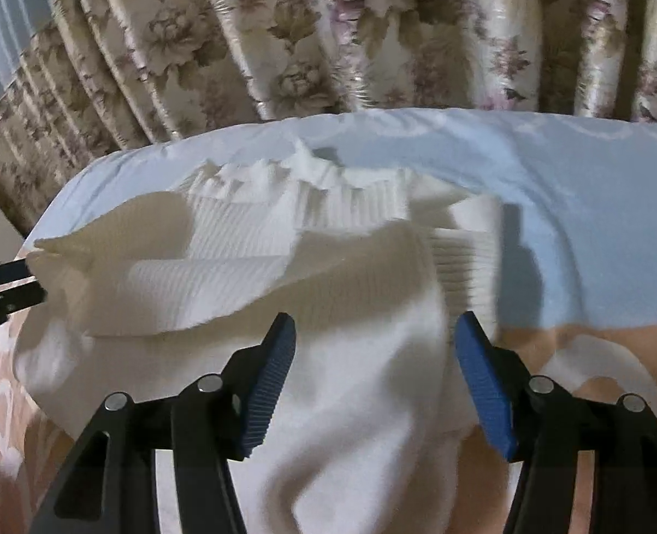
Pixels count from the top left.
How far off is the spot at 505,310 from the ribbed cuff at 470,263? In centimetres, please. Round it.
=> ~4 cm.
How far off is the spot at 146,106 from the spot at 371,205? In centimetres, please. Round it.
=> ~72 cm.
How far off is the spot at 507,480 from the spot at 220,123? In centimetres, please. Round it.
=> ~76 cm.
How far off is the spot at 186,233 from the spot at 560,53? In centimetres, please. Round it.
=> ~51 cm.
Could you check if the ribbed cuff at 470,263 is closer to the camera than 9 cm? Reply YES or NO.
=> NO.
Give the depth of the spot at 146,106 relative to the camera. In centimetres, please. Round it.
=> ~65 cm.
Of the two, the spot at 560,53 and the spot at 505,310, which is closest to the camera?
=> The spot at 505,310.
